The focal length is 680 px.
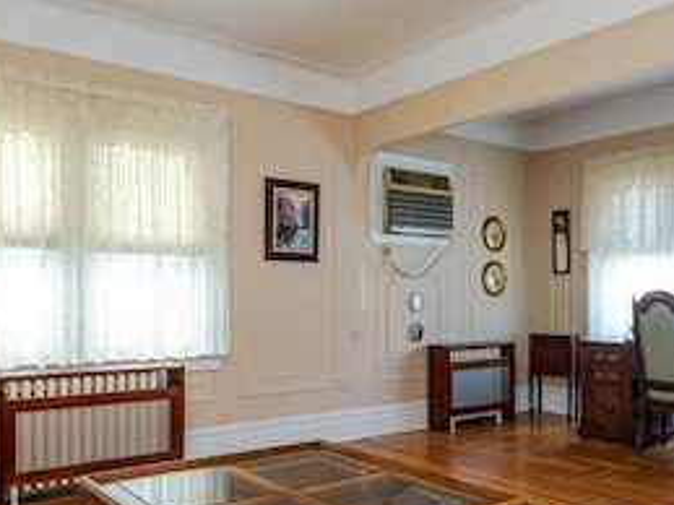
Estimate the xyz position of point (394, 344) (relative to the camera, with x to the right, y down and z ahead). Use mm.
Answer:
(468, 804, 5809)

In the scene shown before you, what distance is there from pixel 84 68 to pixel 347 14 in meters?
1.65

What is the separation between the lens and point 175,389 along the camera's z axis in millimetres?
4164

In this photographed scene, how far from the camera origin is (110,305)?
13.7 feet

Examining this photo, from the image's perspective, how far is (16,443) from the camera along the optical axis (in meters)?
3.54

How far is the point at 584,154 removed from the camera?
663 cm

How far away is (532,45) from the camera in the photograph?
4174 mm

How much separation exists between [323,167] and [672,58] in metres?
2.57

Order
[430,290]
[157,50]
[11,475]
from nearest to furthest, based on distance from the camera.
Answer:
[11,475], [157,50], [430,290]

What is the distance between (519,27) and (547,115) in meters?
2.73

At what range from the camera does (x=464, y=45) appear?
4.59 meters

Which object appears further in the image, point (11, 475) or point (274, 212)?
point (274, 212)

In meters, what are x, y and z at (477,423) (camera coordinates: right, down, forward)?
(1.24, 1.54, 6.09)

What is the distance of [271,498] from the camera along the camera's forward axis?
2292 millimetres

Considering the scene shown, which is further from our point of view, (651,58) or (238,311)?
(238,311)

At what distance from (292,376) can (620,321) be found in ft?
10.0

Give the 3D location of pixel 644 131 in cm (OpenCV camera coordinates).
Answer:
(264, -102, 620)

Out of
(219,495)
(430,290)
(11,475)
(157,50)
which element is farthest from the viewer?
(430,290)

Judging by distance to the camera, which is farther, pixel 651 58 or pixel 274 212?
pixel 274 212

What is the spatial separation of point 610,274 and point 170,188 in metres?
4.02

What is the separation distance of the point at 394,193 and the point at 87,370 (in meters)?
2.95

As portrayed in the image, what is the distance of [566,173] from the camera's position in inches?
267

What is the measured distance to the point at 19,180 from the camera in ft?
12.7
